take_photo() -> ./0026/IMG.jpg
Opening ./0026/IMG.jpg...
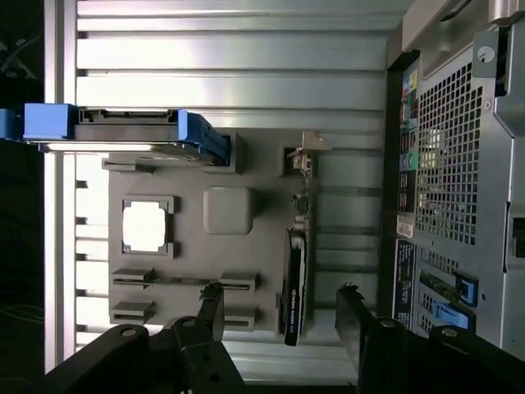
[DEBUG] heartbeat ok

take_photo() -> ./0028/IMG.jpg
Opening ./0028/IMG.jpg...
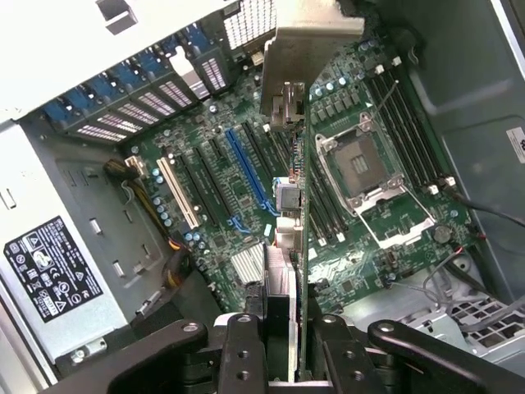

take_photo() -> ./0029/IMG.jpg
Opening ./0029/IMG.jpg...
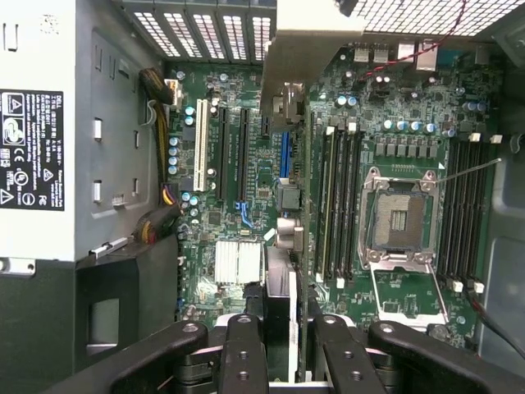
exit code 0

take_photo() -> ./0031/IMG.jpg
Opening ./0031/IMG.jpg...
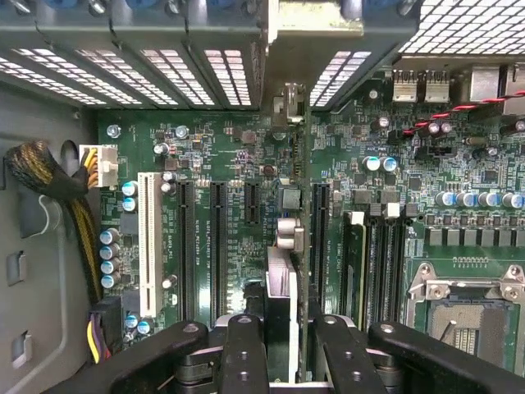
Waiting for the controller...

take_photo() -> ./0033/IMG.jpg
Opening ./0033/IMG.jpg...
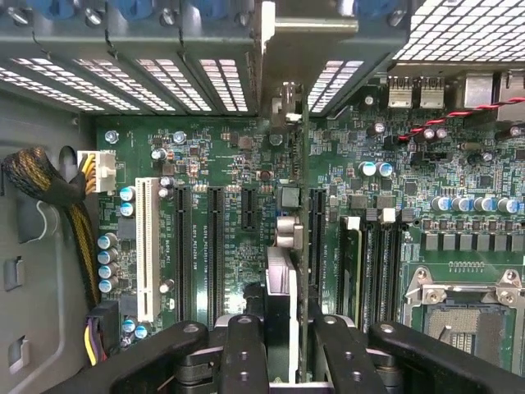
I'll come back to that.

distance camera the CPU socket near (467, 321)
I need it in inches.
7.9 inches, roughly.

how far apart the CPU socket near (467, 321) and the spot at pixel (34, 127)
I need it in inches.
About 10.5 inches apart.

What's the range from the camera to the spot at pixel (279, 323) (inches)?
About 4.6 inches from the camera.

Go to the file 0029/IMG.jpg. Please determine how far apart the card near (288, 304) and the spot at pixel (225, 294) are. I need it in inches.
About 8.7 inches.

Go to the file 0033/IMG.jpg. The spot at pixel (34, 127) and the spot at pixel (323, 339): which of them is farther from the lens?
The spot at pixel (34, 127), by depth.

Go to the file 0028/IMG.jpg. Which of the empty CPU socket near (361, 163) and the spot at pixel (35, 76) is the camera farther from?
That would be the empty CPU socket near (361, 163).

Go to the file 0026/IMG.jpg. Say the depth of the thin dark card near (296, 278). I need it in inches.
Estimated at 10.0 inches.

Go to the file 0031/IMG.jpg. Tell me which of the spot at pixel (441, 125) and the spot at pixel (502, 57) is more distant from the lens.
The spot at pixel (441, 125) is farther.

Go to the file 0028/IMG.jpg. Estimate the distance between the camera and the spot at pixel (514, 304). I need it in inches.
Looks like 11.6 inches.

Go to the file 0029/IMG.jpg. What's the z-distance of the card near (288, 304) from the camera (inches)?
It's roughly 4.6 inches from the lens.

